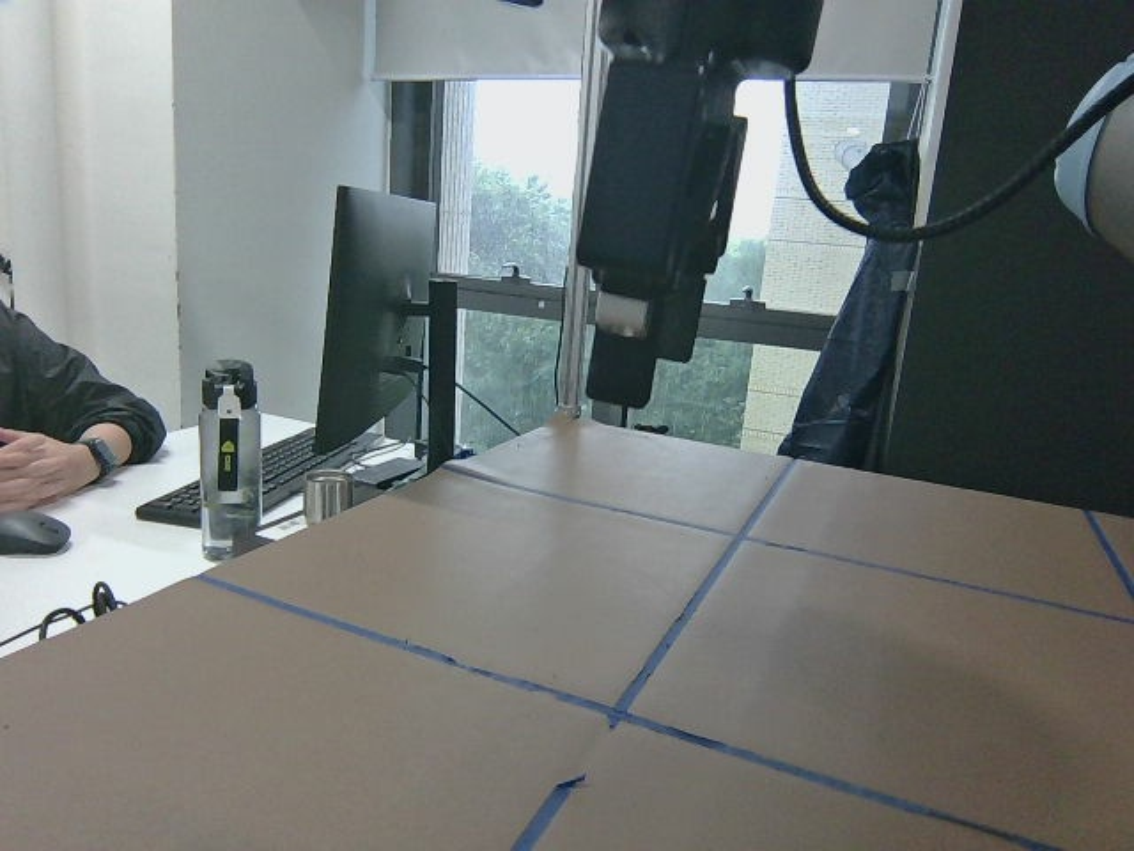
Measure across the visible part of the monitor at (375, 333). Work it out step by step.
Physical size ≈ 31.8 cm
Opposite edges: (367, 428), (388, 195)
Apparent size = √((388 - 367)² + (428 - 195)²) = 234 px
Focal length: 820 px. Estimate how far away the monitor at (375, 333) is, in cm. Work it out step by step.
Depth = focal length · physical size / apparent size = 820 · 31.8 / 234 = 111.4 cm
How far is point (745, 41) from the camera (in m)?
0.273
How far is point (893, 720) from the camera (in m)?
0.589
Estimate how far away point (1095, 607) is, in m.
0.815
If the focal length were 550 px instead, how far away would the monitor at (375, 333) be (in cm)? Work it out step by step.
Depth = focal length · physical size / apparent size = 550 · 31.8 / 234 = 74.7 cm
